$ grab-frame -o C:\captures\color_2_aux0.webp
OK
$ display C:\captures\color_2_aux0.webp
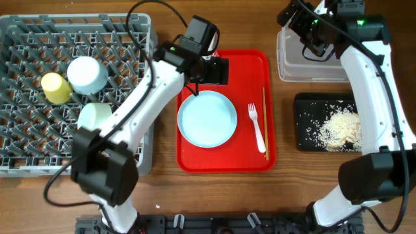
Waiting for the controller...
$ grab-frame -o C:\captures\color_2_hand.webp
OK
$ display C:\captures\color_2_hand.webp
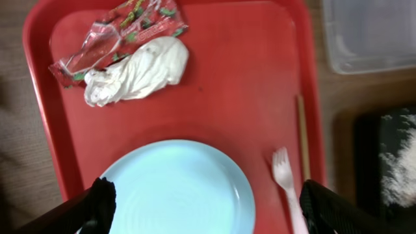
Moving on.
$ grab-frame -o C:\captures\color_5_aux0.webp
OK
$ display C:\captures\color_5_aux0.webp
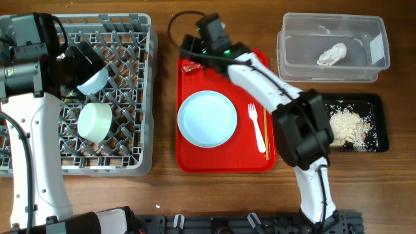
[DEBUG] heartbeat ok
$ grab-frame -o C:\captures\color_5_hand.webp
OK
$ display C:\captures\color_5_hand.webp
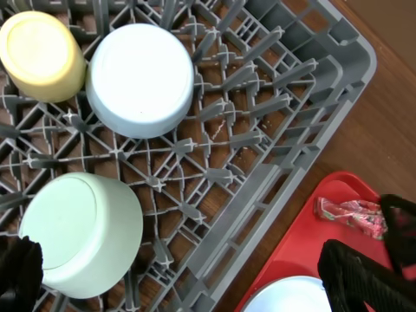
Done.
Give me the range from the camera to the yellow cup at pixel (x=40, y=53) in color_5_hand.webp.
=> 20.8 cm.
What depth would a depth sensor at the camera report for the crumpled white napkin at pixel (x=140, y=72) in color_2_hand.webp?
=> 20.0 cm.
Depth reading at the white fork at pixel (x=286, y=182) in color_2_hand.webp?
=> 27.2 cm.
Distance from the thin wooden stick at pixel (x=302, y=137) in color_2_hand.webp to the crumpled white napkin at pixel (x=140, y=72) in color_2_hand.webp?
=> 21.6 cm.
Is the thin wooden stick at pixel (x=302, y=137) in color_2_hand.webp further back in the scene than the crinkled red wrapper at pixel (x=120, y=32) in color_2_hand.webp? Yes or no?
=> Yes.
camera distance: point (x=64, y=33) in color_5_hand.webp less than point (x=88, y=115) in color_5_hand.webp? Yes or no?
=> Yes.
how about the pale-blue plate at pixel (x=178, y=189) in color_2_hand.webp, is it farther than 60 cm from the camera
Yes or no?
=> No.
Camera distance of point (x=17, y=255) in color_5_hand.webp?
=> 7.7 cm.
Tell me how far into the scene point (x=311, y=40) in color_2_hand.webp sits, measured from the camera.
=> 25.9 cm.
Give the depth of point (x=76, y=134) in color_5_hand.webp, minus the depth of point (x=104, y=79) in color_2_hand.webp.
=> 12.2 cm.
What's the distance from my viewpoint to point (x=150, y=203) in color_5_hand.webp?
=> 34.6 cm.
